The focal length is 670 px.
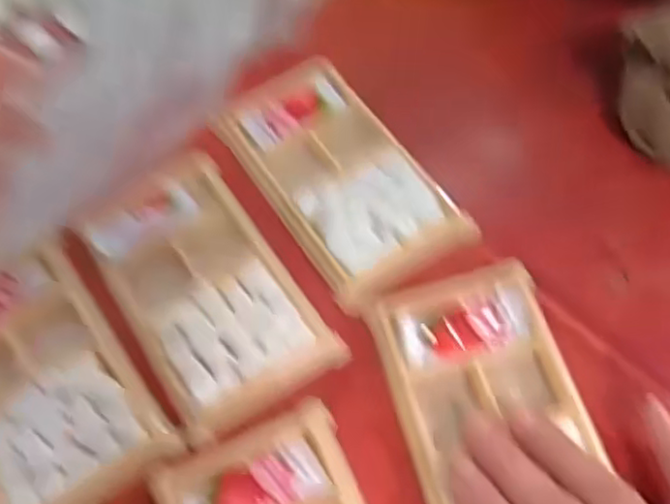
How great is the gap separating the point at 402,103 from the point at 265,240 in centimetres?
13.2

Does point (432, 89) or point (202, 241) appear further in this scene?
point (432, 89)

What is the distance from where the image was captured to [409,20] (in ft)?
1.35

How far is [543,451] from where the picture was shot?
0.872 ft

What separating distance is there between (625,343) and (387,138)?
15.6cm

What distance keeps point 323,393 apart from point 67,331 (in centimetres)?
12.4

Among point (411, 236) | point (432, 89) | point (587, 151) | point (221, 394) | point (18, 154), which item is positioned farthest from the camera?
point (432, 89)

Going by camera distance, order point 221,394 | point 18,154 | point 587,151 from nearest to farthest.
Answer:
1. point 18,154
2. point 221,394
3. point 587,151

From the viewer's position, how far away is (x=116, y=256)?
0.33 metres

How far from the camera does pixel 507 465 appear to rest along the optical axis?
261 mm

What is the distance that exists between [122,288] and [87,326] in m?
0.02

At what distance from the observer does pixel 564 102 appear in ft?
1.26

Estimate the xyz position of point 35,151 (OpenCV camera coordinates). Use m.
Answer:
(-0.122, -0.041, 0.273)

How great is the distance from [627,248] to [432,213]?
3.89 inches

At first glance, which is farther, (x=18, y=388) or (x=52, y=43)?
(x=52, y=43)

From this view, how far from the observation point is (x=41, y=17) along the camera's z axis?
1.376ft

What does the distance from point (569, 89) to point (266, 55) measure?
0.18 metres

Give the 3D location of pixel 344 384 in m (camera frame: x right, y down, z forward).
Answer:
(0.004, 0.061, 0.307)

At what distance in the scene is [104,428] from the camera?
0.29 metres

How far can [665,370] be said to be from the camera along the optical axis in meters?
0.31

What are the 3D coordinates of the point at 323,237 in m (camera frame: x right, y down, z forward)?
(-0.005, -0.007, 0.328)

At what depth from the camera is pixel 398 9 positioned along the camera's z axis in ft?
1.35
